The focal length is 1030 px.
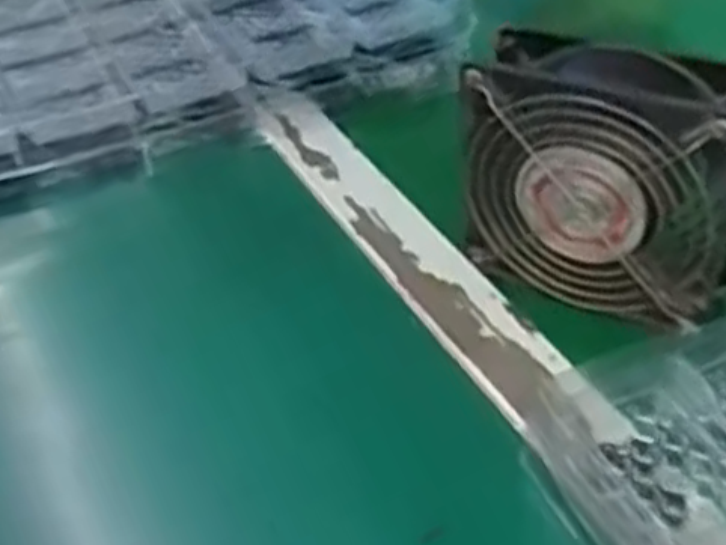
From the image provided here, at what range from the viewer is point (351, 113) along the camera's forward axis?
65.6cm

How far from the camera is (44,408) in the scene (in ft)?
2.205

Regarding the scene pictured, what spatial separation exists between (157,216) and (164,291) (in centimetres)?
5.6

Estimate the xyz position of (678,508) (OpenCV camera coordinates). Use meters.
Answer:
(0.111, 0.084, 0.375)

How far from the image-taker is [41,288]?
24.21 inches

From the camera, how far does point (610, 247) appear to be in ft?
1.565

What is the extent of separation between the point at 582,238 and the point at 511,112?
0.222 feet

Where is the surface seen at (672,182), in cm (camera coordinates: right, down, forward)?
(12.6, -3.6, 44.0)

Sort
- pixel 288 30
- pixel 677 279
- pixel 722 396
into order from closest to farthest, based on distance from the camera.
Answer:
1. pixel 722 396
2. pixel 677 279
3. pixel 288 30

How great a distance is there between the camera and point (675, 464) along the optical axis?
0.388m

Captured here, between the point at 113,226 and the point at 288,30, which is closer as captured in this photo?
the point at 113,226

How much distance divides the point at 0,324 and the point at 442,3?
0.340 m

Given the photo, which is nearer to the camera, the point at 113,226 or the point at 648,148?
the point at 648,148

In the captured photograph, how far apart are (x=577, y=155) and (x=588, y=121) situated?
0.75 inches

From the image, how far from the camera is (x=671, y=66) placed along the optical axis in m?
0.445

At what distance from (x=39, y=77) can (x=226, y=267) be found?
176 mm

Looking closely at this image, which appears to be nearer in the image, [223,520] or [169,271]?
[169,271]

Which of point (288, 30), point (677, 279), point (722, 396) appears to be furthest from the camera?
point (288, 30)

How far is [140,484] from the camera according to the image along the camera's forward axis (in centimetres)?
71.1

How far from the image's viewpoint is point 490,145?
48.0 centimetres

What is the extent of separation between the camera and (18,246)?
0.595m

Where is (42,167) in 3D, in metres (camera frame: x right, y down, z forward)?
(-0.185, -0.061, 0.586)

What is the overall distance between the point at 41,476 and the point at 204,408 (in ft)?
0.413
